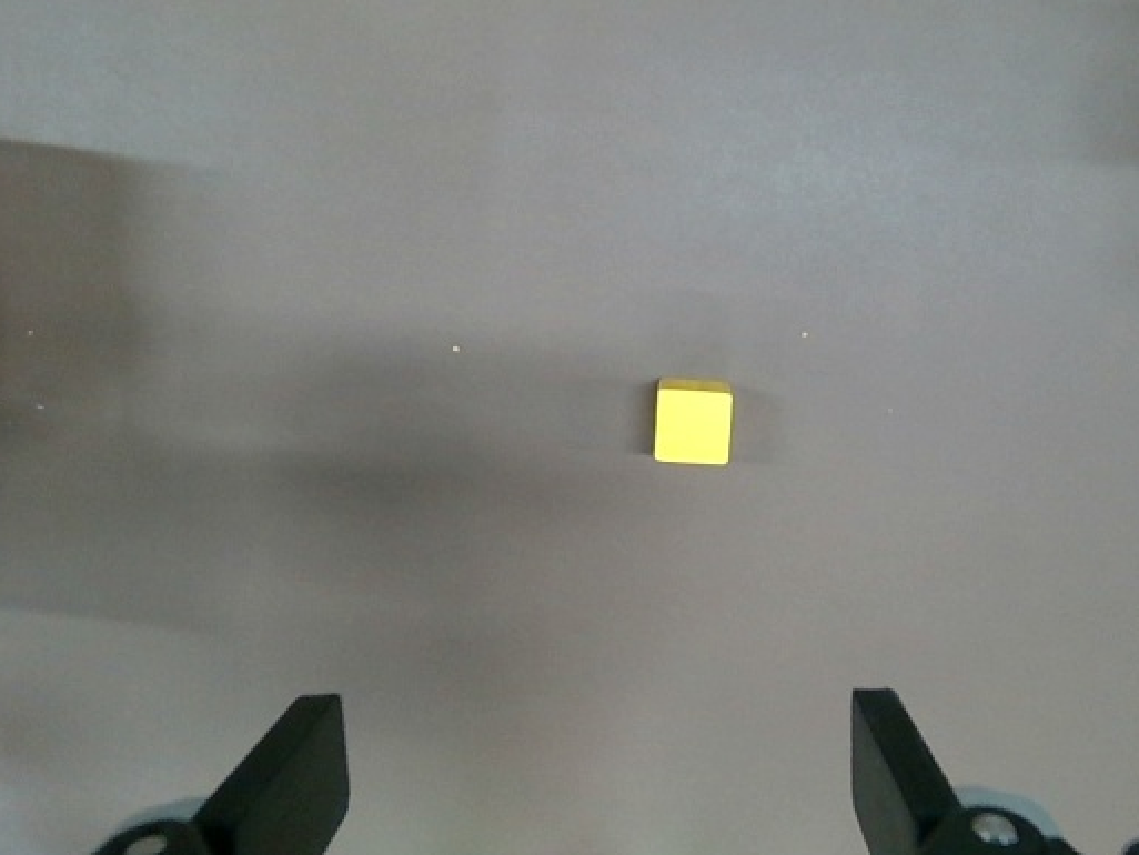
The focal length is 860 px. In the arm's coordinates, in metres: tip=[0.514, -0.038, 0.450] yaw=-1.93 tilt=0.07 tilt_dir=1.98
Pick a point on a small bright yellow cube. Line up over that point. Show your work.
Small bright yellow cube: pixel (691, 407)
Spot straight below the gripper: (665, 380)
Error right in the picture ≈ 0.018 m
Error up in the picture ≈ -0.016 m
Picture right, in the arm's axes = (cos(yaw), sin(yaw)) = (cos(-1.93), sin(-1.93)) = (-0.352, -0.936)
Picture up, in the arm's axes = (-sin(yaw), cos(yaw)) = (0.936, -0.352)
Move = error right · picture right + error up · picture up = 0.018 · (-0.352, -0.936) + (-0.016) · (0.936, -0.352) = (-0.021, -0.011) m
Goal = tip + move = (0.514, -0.038) + (-0.021, -0.011) = (0.493, -0.049) m
Distance to move = √((-0.021)² + (-0.011)²) = 0.024 m
Already lined up (within 0.02 m)? 0.024 ≥ 0.02, so no
